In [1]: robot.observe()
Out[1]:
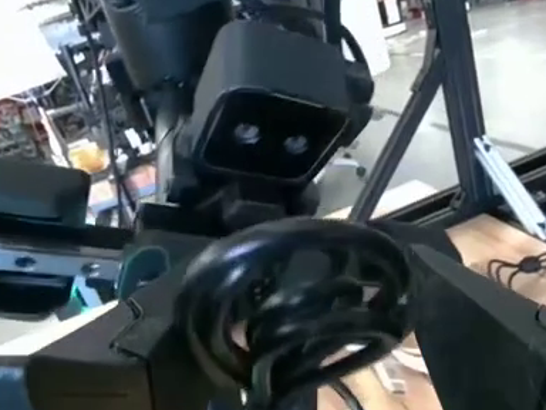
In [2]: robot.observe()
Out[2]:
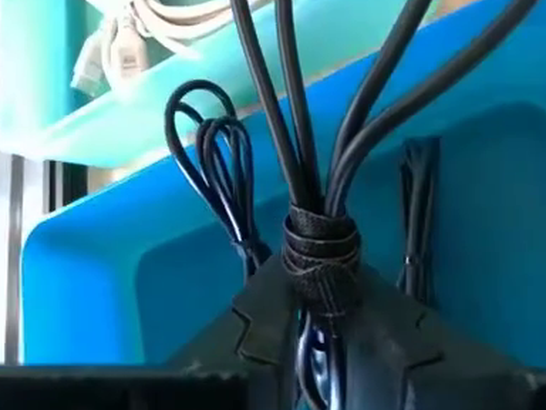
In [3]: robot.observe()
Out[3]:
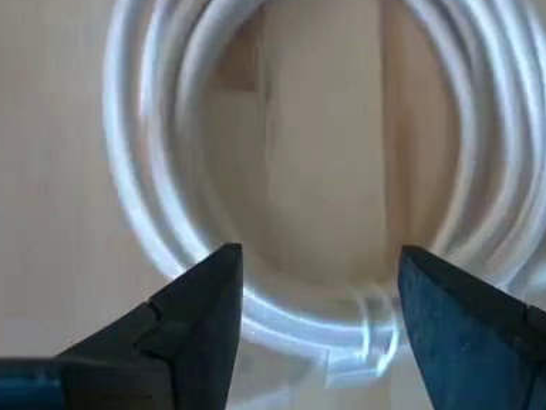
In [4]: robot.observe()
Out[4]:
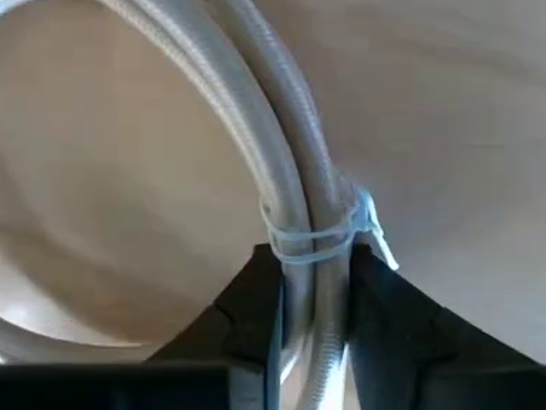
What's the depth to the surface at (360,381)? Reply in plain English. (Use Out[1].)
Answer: 45.1 centimetres from the camera.
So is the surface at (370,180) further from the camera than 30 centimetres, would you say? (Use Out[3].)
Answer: no
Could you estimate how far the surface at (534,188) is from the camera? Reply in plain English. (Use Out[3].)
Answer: I'd say 15.4 centimetres.
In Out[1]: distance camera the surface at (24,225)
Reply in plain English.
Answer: About 15.4 centimetres.
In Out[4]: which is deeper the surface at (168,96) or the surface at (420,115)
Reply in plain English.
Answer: the surface at (168,96)
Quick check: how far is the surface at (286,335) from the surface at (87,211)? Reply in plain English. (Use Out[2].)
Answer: It comes to 18.0 centimetres.
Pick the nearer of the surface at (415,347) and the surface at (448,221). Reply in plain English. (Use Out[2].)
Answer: The surface at (415,347) is closest.
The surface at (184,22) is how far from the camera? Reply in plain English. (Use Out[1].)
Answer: Around 19.5 centimetres.
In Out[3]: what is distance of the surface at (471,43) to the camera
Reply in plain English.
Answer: It's roughly 16.2 centimetres from the lens.
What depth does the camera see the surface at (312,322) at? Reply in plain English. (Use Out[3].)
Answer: I'd say 12.9 centimetres.
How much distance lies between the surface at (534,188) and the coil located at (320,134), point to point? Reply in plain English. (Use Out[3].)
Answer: Looks like 7.5 centimetres.
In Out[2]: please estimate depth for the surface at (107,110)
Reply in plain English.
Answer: The camera is 23.6 centimetres from the surface at (107,110).
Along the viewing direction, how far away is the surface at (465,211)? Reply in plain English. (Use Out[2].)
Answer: Around 19.8 centimetres.
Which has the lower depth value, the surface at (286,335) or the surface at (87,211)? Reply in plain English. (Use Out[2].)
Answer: That would be the surface at (286,335).
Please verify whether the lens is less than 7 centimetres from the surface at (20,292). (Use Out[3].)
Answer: no
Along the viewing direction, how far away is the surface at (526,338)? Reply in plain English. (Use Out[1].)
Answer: Somewhere near 6.3 centimetres.
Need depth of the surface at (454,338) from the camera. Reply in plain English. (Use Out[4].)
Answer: 6.4 centimetres.
